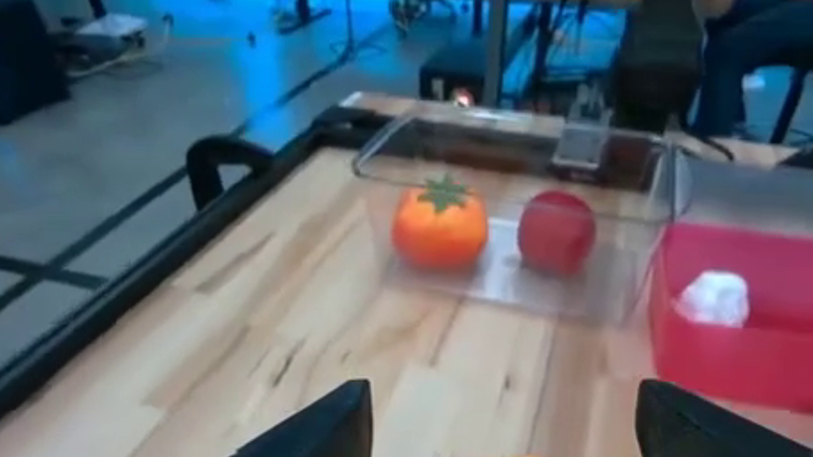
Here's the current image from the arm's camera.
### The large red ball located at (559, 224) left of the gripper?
no

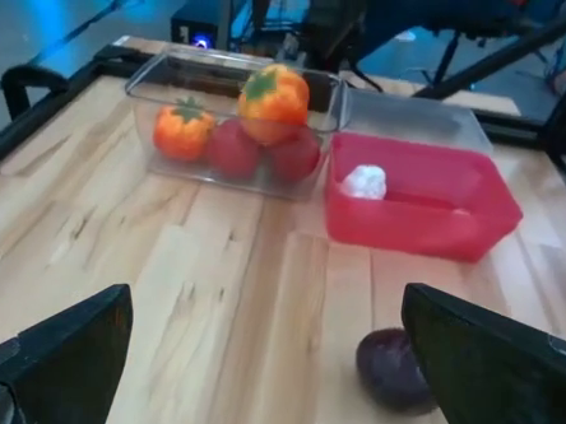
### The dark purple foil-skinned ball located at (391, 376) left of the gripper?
no

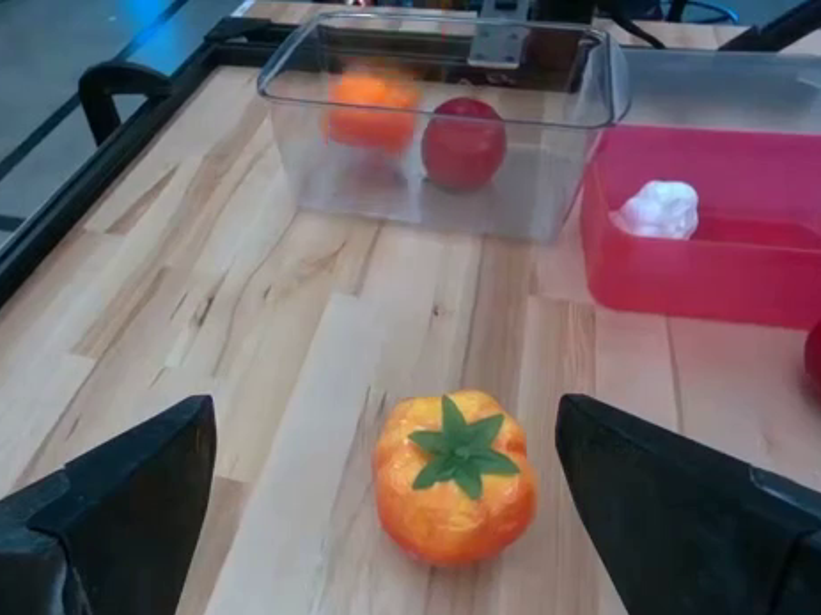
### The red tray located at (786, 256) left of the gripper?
no

